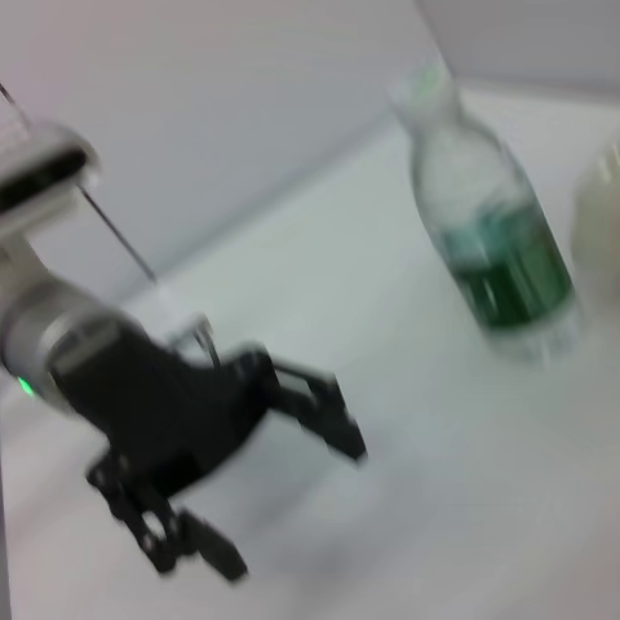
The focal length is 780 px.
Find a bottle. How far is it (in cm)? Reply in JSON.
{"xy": [479, 209], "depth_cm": 39.3}
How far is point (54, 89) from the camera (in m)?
0.75
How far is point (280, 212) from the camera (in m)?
0.82
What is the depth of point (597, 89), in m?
0.69
